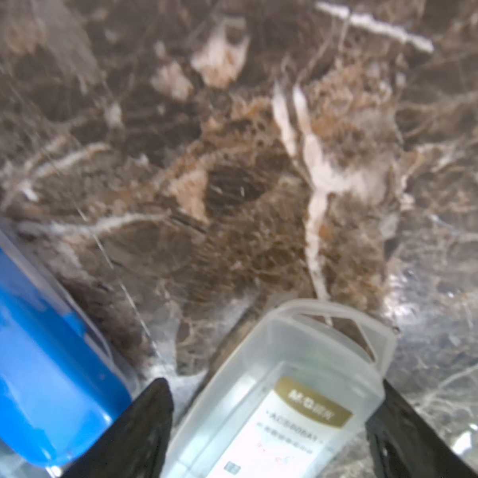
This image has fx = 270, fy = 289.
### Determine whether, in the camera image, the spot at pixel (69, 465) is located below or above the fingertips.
Below

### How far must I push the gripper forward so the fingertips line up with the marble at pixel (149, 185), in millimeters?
About 18 millimeters

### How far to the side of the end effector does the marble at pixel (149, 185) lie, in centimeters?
3.7 centimeters to the left

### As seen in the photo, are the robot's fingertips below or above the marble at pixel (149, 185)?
Below

